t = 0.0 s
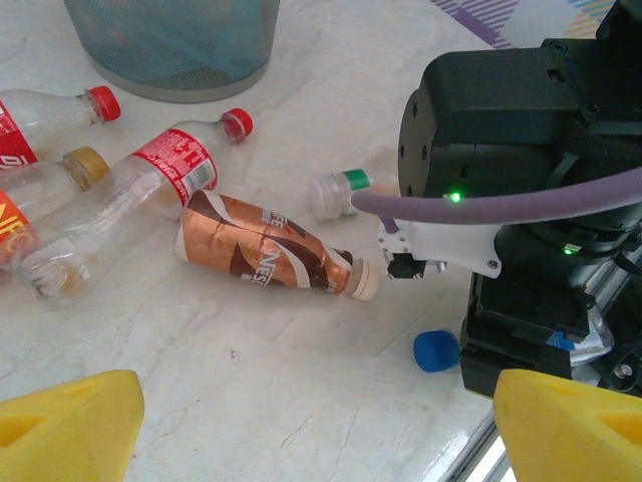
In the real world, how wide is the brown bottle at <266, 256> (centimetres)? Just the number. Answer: 5.2
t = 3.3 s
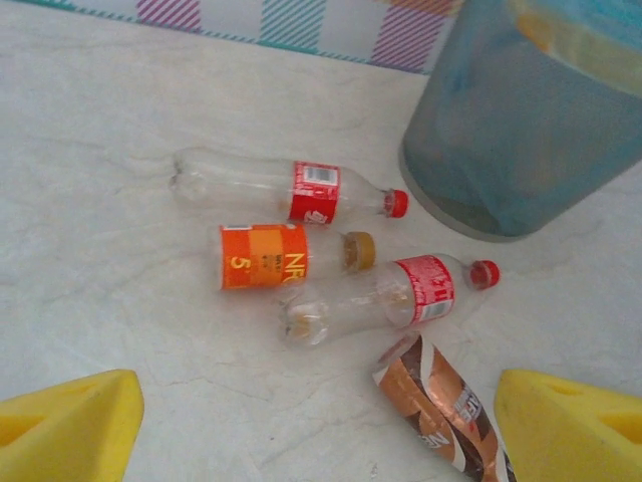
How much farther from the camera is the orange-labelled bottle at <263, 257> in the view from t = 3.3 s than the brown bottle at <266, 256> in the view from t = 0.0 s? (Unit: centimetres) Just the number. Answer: 4.9
